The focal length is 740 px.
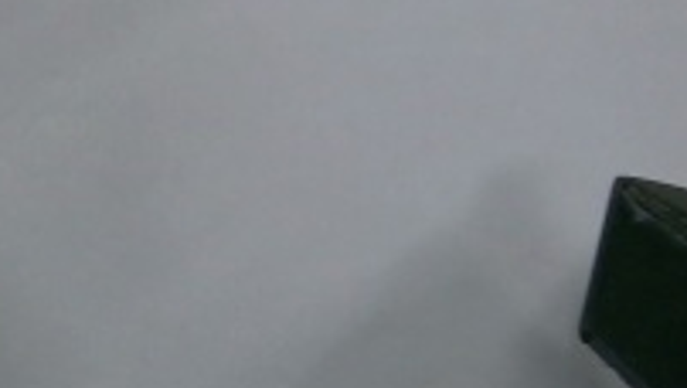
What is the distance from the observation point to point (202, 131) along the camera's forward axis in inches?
4.45

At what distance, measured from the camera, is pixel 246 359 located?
0.099 metres

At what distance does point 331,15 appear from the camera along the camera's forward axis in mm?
130

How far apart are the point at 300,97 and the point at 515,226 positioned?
3.9 centimetres

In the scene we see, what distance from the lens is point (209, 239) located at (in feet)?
0.345

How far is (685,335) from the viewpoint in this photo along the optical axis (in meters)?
0.084

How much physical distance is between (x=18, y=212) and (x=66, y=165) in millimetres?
10

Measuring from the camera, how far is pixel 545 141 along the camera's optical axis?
0.129m

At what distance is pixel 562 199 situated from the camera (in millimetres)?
124

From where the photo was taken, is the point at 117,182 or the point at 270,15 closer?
the point at 117,182

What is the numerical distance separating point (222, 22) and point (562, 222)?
6.3cm

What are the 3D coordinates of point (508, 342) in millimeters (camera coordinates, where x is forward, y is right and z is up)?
(111, 23, -21)

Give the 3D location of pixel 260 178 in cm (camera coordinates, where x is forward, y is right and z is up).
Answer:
(11.2, -1.3, 0.2)

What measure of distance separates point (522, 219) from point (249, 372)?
0.162ft

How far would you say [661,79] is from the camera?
14.2cm

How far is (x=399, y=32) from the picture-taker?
13.2cm

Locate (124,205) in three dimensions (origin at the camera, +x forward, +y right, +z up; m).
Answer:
(0.104, -0.032, -0.002)

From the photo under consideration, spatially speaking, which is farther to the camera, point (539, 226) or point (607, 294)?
point (539, 226)
